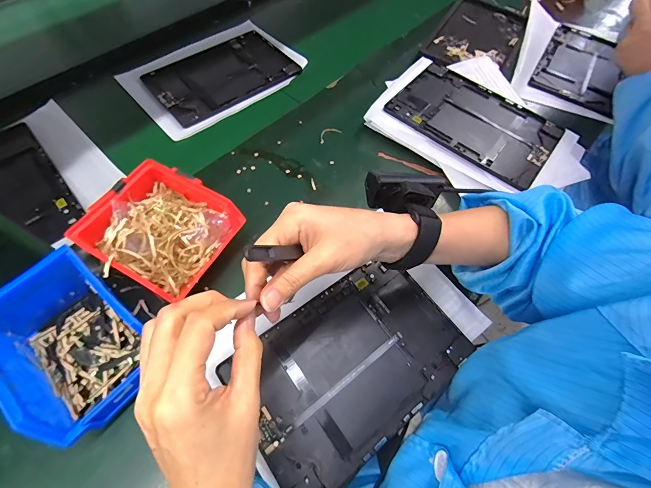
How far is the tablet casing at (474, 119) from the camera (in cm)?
49.3
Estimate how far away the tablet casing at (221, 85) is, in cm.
56.4
